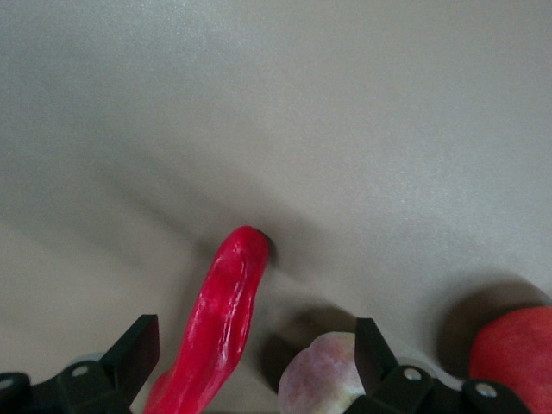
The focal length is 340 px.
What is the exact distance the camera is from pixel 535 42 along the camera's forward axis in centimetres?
17.2

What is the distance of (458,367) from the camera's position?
217 mm

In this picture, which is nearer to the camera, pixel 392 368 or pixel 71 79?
pixel 392 368

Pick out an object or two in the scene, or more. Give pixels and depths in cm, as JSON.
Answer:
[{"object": "red chili pepper", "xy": [220, 324], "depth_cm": 17.4}]

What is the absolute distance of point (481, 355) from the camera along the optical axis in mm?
197

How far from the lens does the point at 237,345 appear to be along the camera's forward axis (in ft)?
0.59

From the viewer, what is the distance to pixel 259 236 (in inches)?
7.54

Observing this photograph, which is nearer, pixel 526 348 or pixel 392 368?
pixel 392 368

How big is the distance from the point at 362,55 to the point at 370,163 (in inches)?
2.26

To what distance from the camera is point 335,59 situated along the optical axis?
6.96 inches

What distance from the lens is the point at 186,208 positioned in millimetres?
198

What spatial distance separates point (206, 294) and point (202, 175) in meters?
0.07

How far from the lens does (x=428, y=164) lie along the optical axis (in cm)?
18.8

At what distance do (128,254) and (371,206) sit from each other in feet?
0.49

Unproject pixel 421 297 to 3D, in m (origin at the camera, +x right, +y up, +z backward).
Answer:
(0.088, -0.053, -0.206)

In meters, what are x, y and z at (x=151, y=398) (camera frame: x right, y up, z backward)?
(-0.076, -0.112, -0.198)

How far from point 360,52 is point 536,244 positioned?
0.15 m
